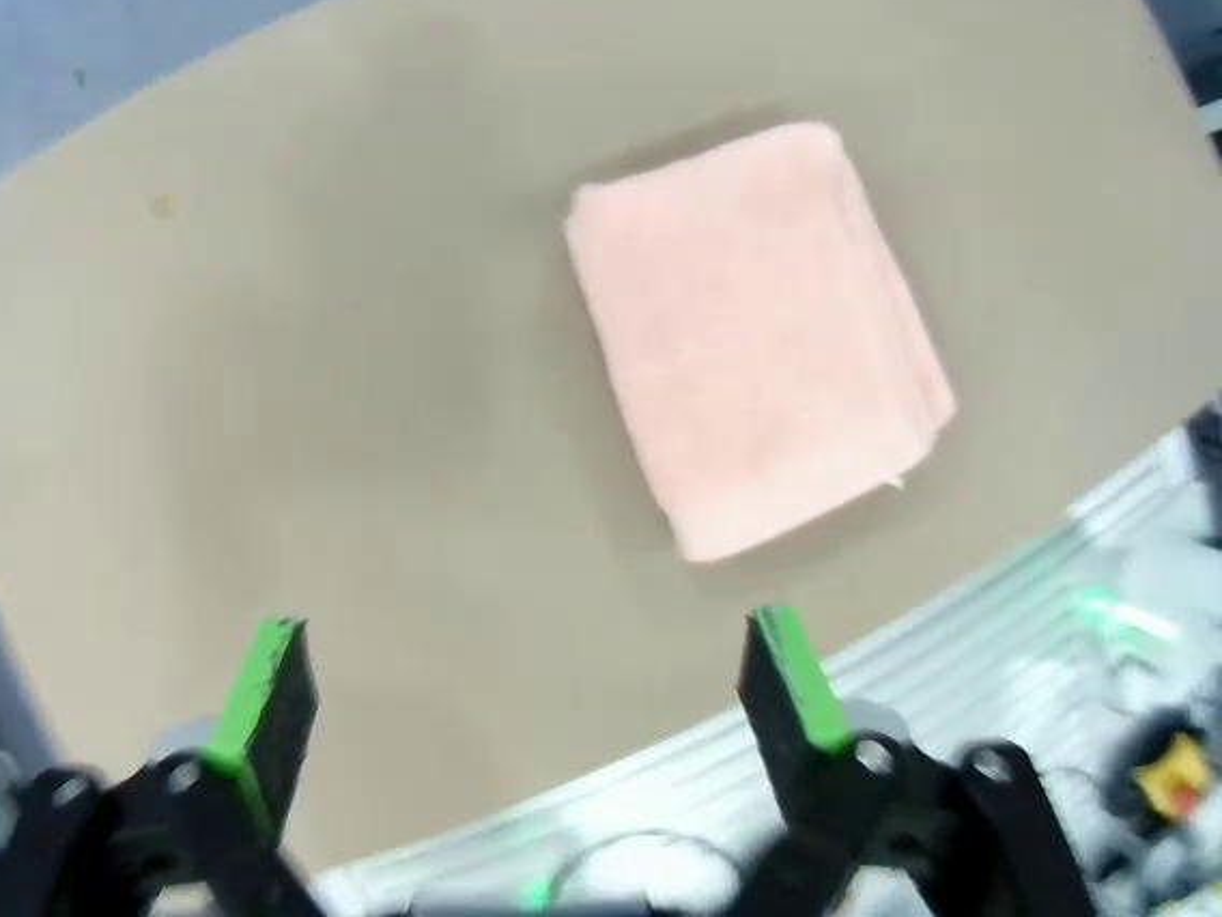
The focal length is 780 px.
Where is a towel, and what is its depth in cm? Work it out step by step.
Position in the image: (758, 334)
Edges: (685, 158), (830, 510)
Size in pixels = √((830 − 685)² + (510 − 158)²) = 381 px
Actual size ≈ 23.8 cm
Depth = focal length × actual size ÷ size in pixels = 780 × 23.8 ÷ 381 = 48.7 cm
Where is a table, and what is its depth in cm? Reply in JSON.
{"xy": [274, 377], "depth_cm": 51.0}
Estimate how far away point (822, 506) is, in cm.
46.8
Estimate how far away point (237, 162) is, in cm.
51.2
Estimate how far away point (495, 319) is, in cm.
51.8
